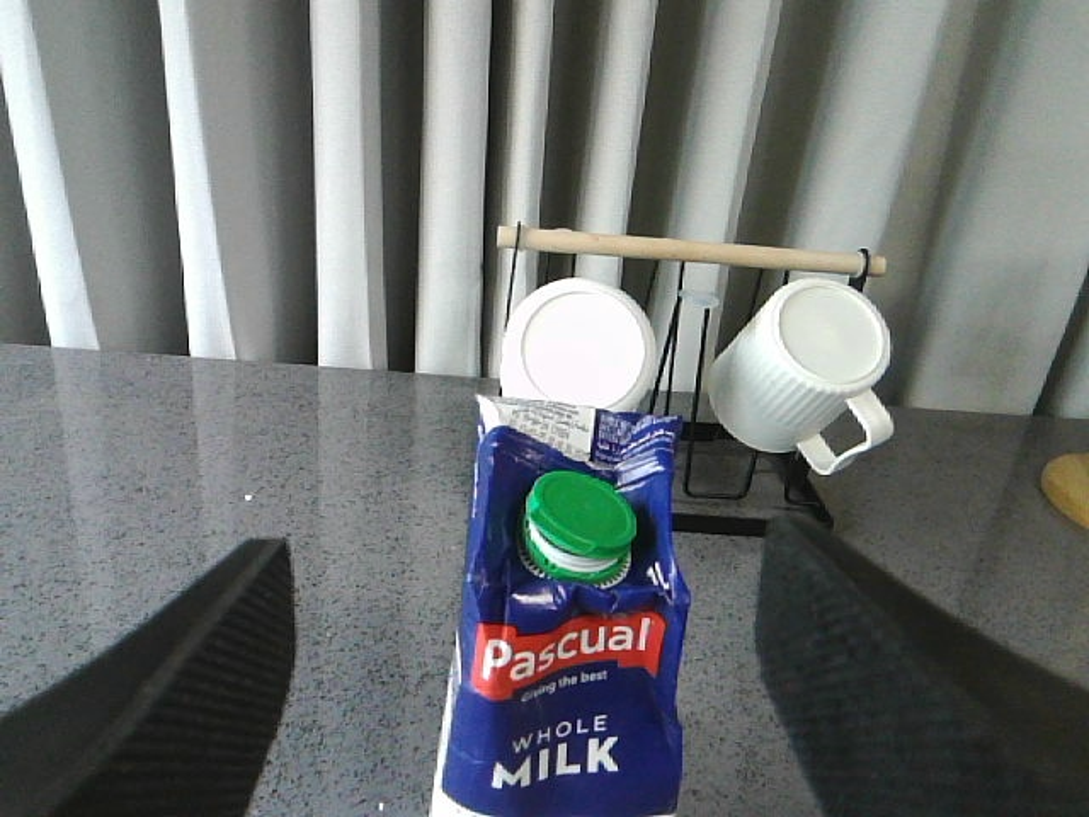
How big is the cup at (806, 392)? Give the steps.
Actual size ≈ 11.3 cm
Opposite edges: (758, 448), (878, 311)
Size in the image = sqrt((878 - 758)^2 + (448 - 311)^2) = 182 px
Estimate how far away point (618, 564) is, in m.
0.218
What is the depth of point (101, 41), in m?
0.617
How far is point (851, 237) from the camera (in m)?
0.662
